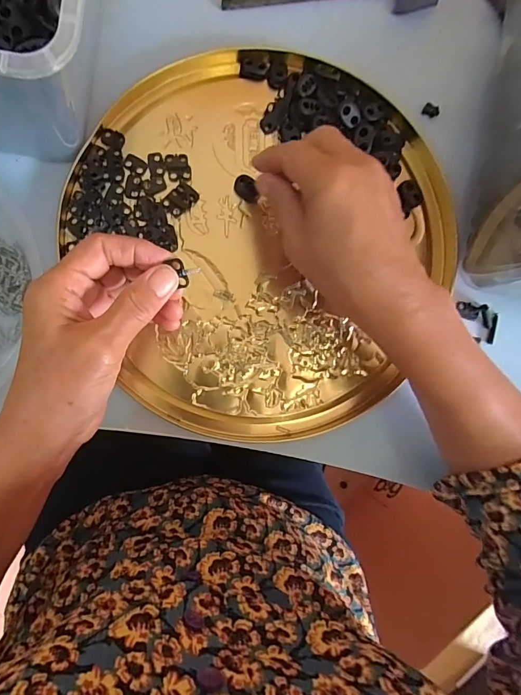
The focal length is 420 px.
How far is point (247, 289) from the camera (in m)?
0.320
